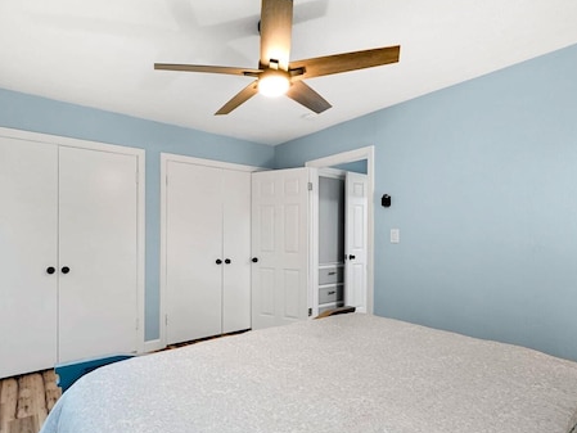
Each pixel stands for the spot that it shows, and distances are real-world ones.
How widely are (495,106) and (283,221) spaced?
6.87 feet

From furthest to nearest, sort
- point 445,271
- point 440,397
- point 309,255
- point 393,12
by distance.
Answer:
1. point 309,255
2. point 445,271
3. point 393,12
4. point 440,397

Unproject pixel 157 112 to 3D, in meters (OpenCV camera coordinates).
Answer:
(-1.23, -0.96, 3.06)

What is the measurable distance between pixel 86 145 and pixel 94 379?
7.70 feet

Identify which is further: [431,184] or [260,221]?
[260,221]

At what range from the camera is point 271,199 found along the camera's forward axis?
3925mm

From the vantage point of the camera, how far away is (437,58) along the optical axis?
7.73 feet

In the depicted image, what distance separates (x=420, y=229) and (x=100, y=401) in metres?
2.61

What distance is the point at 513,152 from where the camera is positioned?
2488 millimetres

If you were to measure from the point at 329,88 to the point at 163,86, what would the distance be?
1.27 metres

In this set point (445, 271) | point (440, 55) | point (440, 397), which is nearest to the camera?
point (440, 397)

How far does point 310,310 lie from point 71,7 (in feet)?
10.3

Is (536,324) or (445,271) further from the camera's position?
(445,271)

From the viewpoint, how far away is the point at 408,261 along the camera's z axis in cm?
301

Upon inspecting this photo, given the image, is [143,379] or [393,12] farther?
[393,12]

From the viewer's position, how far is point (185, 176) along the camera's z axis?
350 cm

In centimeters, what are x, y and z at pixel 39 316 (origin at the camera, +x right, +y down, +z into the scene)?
(-206, 83, 253)

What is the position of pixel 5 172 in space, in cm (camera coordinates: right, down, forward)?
(-223, -34, 243)

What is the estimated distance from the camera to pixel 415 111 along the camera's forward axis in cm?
301

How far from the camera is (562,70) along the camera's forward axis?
7.58ft

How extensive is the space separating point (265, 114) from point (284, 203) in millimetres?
1012

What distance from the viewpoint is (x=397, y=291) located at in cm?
305

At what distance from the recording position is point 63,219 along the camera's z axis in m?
2.68
